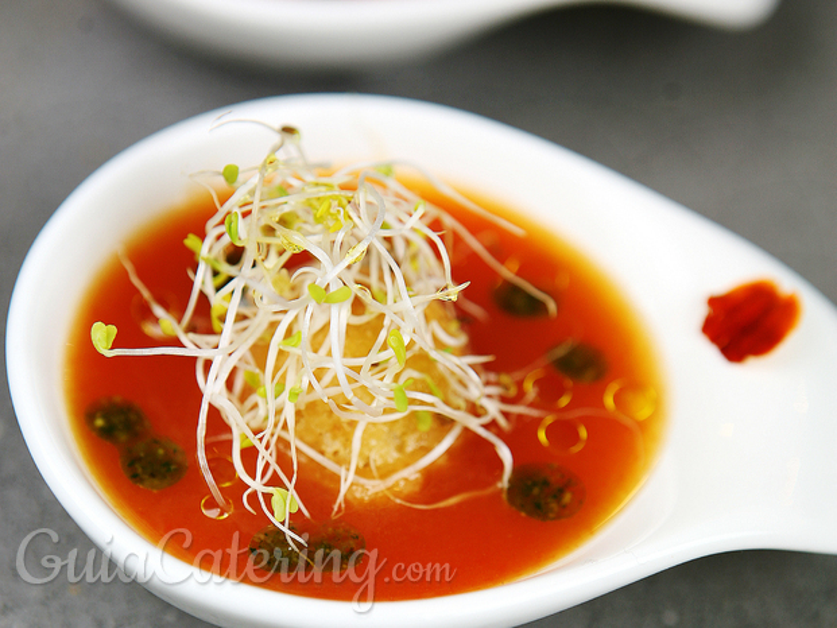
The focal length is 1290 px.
The span of the tomato soup along its longest direction is 45 millimeters.
The estimated distance from the red sauce dot @ x=750, y=320 to the tomato soup @ x=398, y=538 is 31 millimeters.
